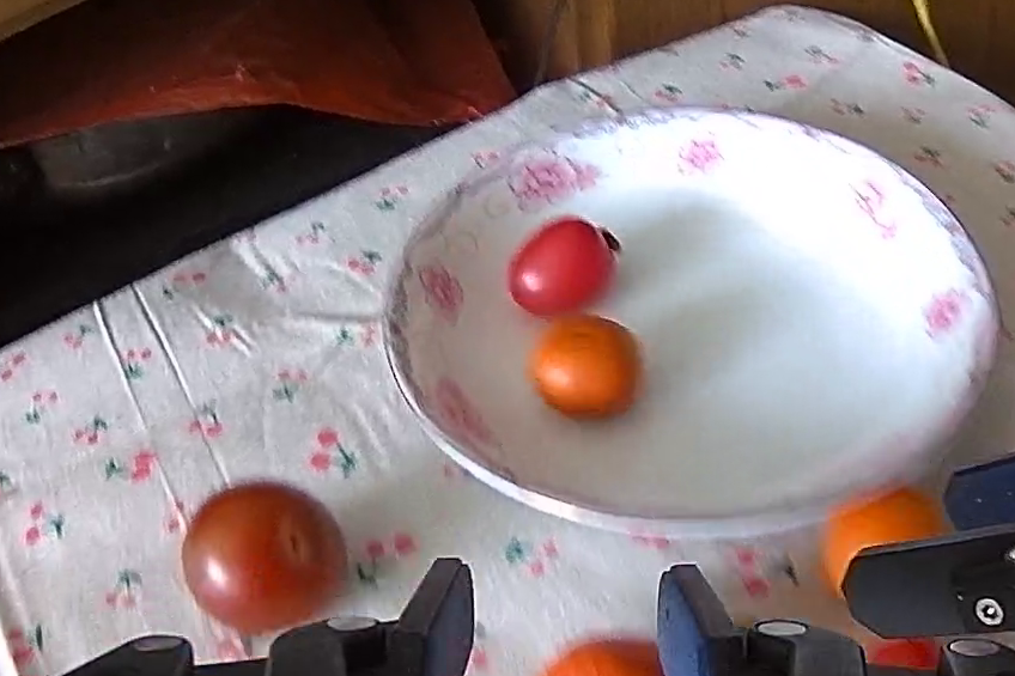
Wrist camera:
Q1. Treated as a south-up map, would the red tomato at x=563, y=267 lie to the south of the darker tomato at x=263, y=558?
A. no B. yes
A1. B. yes

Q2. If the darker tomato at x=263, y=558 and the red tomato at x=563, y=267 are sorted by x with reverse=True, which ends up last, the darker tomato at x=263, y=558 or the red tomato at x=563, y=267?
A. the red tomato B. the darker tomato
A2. B. the darker tomato

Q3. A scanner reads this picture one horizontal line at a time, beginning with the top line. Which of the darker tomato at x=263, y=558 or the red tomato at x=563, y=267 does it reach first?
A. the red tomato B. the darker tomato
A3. A. the red tomato

